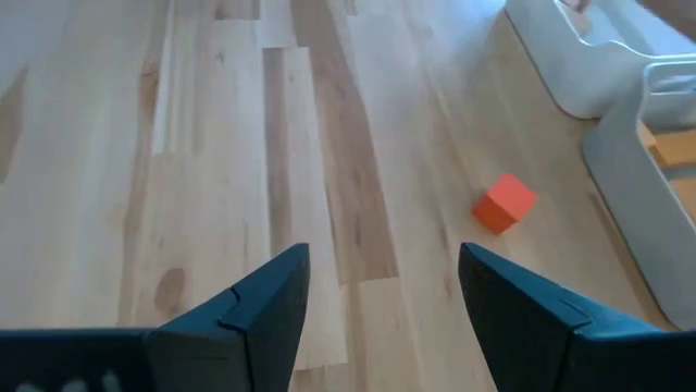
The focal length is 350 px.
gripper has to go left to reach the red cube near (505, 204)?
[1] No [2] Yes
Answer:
1
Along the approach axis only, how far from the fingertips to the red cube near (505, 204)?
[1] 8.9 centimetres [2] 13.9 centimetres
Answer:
2
